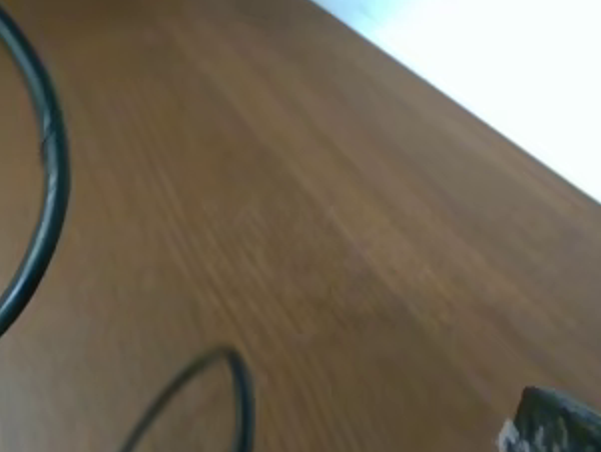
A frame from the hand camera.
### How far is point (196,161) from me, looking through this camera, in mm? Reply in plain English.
The estimated depth of point (196,161) from the camera is 493 mm.

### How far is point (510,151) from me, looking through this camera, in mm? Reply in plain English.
The estimated depth of point (510,151) from the camera is 477 mm.

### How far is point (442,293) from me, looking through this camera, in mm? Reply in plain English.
The estimated depth of point (442,293) from the camera is 388 mm.

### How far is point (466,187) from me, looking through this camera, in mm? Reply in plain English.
The estimated depth of point (466,187) from the camera is 454 mm.

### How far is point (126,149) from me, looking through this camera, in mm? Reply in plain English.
The estimated depth of point (126,149) from the camera is 511 mm.

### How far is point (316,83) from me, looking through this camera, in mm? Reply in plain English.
The estimated depth of point (316,83) from the camera is 565 mm.

